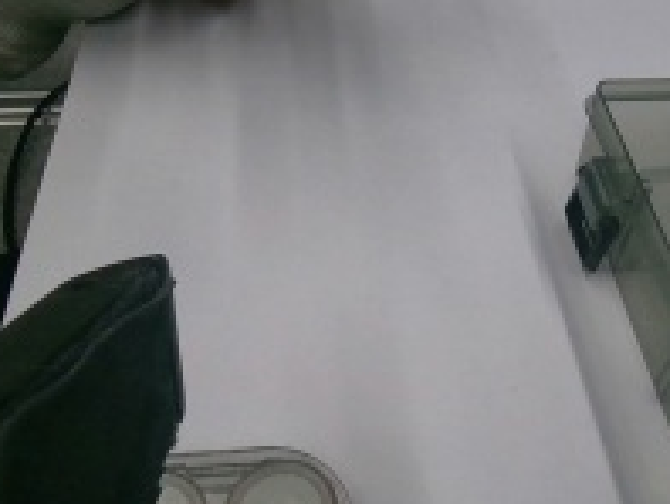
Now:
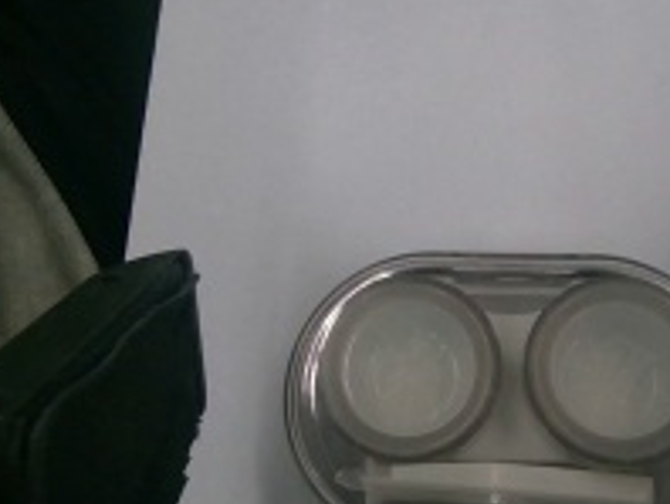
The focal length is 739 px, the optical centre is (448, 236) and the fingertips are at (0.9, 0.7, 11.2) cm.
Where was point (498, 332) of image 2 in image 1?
[209, 500]
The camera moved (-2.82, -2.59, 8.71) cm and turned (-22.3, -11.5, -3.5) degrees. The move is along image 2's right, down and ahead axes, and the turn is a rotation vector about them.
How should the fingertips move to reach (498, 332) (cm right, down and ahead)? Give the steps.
In image 1: (209, 500)
Lens distortion: small
Without the rotation = (209, 500) rotated by (22.3, 11.5, 3.5) degrees = (369, 188)
Shift in y = 188 - 332 = -144 px
Pixels from centre = 188 - 236 = -48 px
Depth = (focal length * move down - pixels from centre * move ahead) / shift = (739 * (-2.59) - (-48) * 8.71) / (-144) = (-1914.01 - (-418.08)) / (-144) = -1495.93 / (-144) = 10.4 cm
Right of the camera = (x - centre x) * depth / focal length = (498 - 448) * 10.4 / 739 = 0.7 cm
Down from the camera = (y - centre y) * depth / focal length = (332 - 236) * 10.4 / 739 = 1.4 cm
Offset = (right, down, depth) - fingertips = (0.7, 1.4, 10.4) - (0.9, 0.7, 11.2) = (-0.2, 0.7, -0.8) cm
Between the fingers? yes
